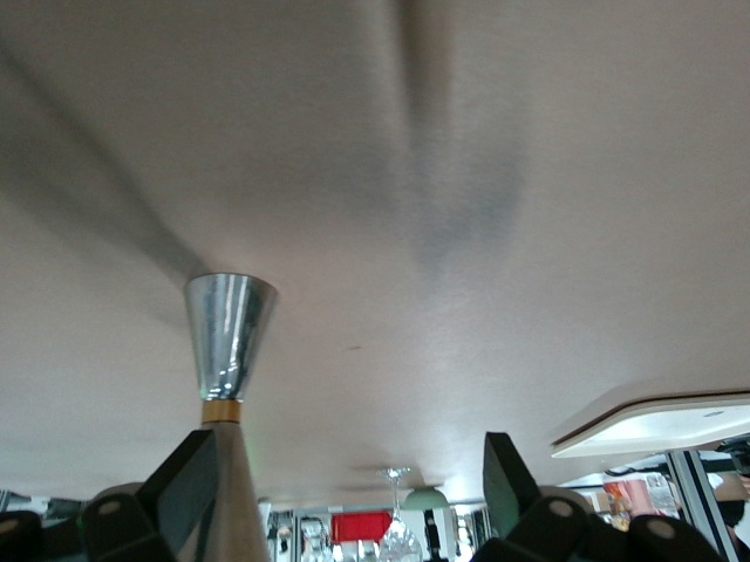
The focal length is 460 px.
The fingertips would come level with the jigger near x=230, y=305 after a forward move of 22 millimeters.
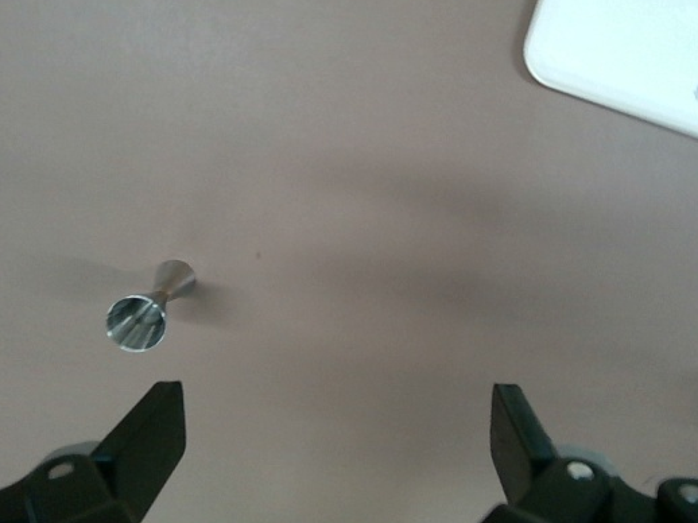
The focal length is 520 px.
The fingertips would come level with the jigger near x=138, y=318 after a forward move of 257 millimeters.
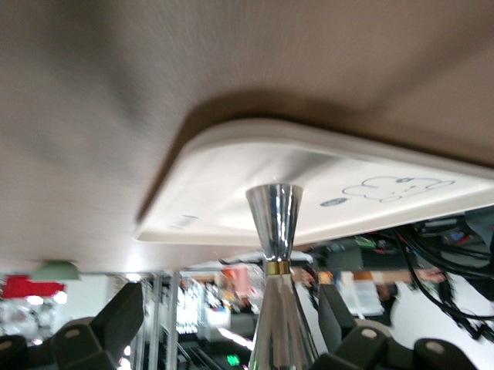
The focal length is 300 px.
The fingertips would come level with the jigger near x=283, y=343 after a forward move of 10 millimeters.
